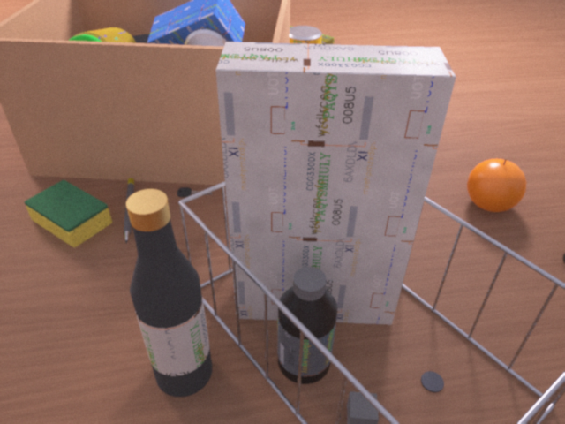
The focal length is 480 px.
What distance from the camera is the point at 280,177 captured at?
426mm

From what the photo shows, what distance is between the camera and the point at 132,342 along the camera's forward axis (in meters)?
0.534

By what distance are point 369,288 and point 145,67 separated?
41.0 centimetres

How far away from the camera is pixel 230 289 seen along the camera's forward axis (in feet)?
1.951

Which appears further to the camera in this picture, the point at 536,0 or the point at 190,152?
the point at 536,0

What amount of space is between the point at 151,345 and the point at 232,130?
8.20 inches

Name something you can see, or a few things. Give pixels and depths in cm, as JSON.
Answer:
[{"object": "box", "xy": [328, 166], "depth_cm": 41.7}, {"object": "bottle", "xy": [168, 299], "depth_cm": 39.4}, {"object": "pen", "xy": [126, 220], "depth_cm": 67.6}, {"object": "coin", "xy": [432, 382], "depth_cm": 49.9}]

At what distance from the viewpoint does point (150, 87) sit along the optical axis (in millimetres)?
658

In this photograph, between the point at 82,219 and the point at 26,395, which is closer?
the point at 26,395

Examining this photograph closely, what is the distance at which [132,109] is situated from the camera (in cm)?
68.1

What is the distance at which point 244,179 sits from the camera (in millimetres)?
429

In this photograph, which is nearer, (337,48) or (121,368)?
(337,48)

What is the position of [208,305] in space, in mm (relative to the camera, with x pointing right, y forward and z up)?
(-88, 569, -111)

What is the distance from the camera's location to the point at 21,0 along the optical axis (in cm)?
146.1

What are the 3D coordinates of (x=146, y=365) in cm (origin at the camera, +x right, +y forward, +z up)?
(-14.6, 51.2, -16.4)

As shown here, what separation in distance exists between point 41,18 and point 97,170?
0.262m

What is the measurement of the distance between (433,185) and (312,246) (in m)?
0.363

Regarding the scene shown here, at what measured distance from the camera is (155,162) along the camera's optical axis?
73.8cm
